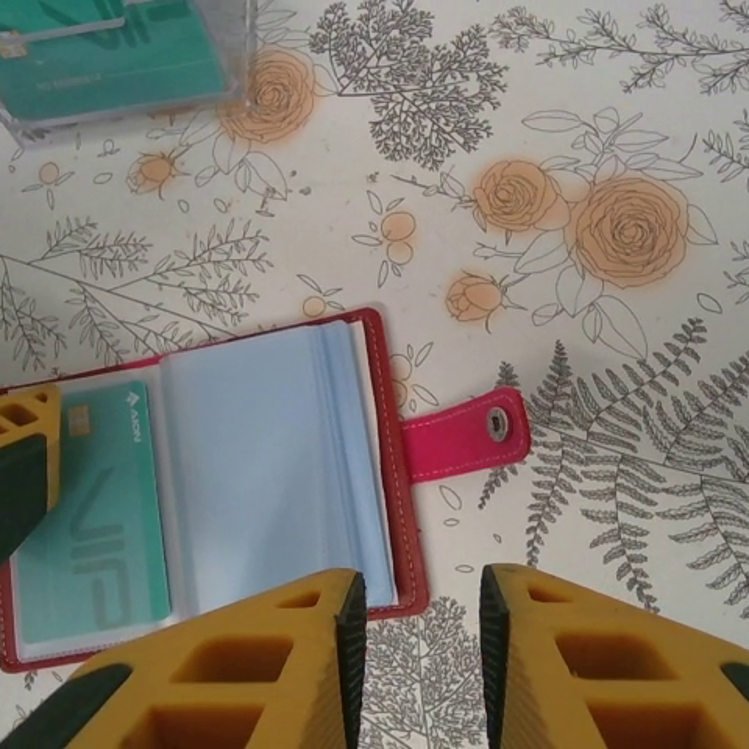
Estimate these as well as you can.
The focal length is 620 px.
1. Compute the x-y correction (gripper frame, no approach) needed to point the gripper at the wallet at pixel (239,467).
left by 0.063 m, then down by 0.051 m
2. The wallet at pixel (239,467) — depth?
approx. 0.212 m
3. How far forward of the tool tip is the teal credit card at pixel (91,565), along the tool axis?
approx. 0.095 m
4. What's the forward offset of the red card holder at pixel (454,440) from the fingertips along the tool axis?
approx. 0.102 m
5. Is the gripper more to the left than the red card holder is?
yes
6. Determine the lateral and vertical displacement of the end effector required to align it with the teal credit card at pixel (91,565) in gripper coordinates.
left by 0.117 m, then down by 0.085 m
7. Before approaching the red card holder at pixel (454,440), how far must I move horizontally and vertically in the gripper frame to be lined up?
right by 0.011 m, then down by 0.037 m
